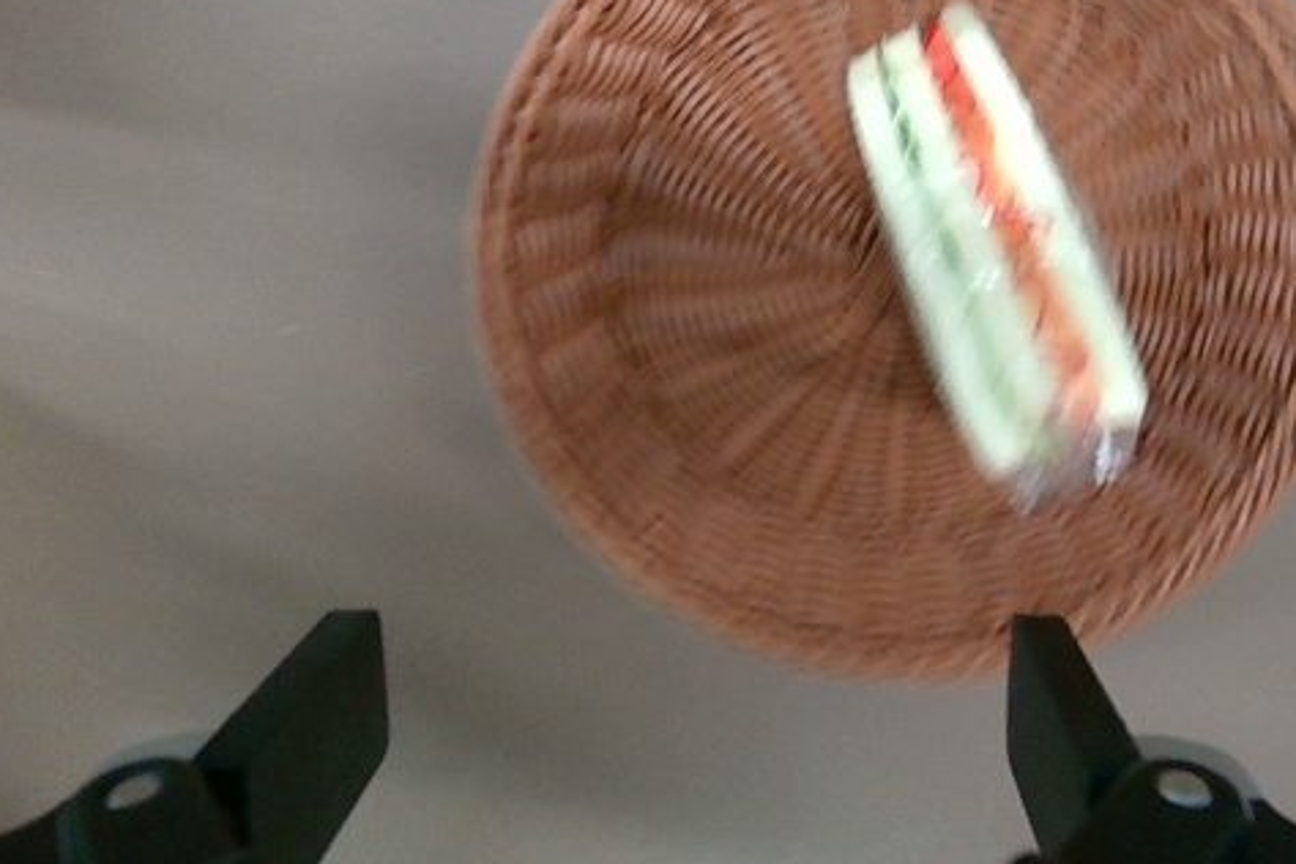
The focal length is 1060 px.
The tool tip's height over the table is 252 millimetres.
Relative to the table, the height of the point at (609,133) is 20 millimetres.
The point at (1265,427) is 52 millimetres above the table.
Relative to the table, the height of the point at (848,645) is 49 millimetres.
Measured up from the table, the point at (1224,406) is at 36 millimetres.
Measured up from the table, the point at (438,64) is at 0 millimetres.
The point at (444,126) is 0 millimetres above the table.
